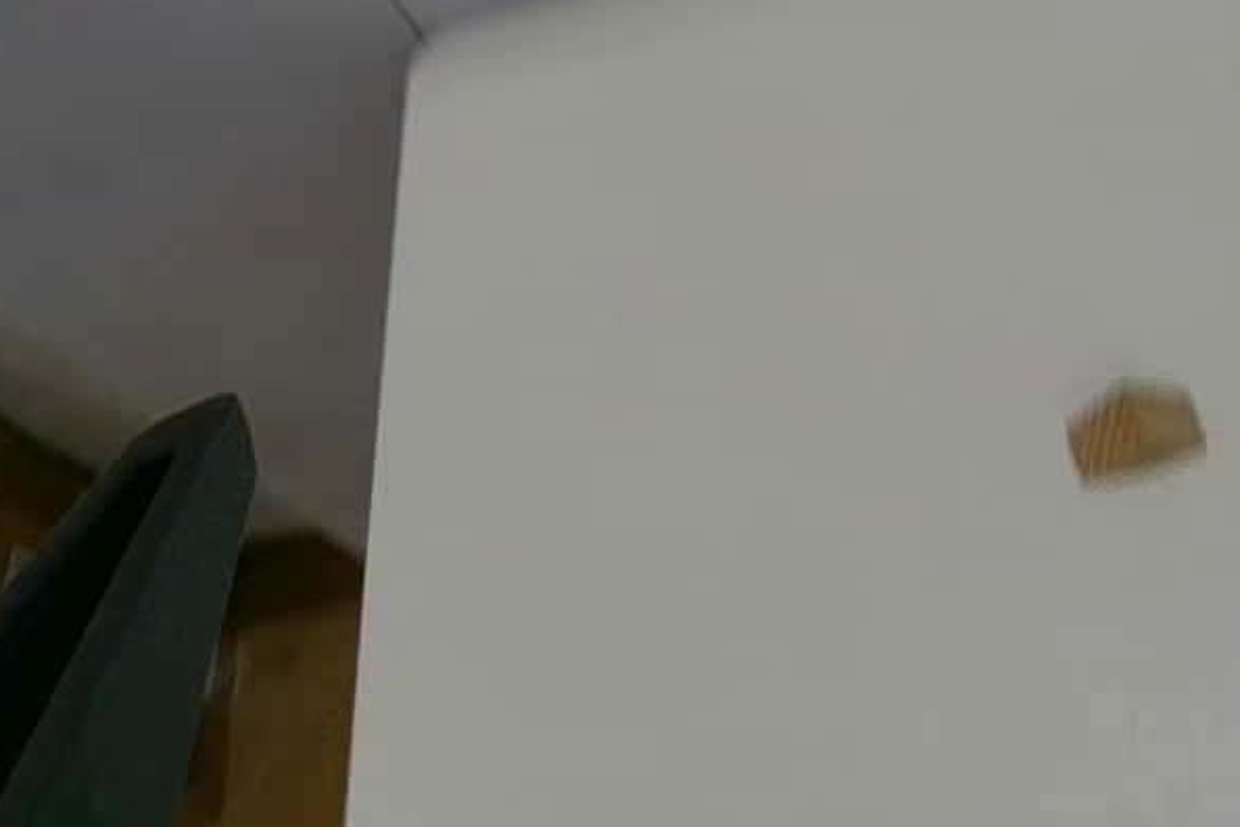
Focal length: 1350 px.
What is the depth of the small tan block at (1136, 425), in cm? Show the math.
True size ≈ 4.8 cm
Edge pixels: (1070, 448), (1194, 407)
Apparent size = sqrt((1194 - 1070)^2 + (448 - 407)^2) = 131 px
Depth = focal length * true size / apparent size = 1350 * 4.8 / 131 = 49.5 cm
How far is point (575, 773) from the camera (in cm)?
54.2
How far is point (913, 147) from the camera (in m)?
0.604
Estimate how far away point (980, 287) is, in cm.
56.4
